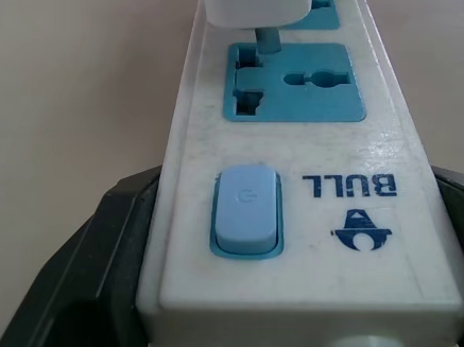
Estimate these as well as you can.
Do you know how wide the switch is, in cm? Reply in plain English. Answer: Around 1.2 cm, I'd say.
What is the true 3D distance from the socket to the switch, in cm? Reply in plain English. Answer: Straight line: 4.7 cm.
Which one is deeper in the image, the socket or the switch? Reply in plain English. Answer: The more distant is the socket.
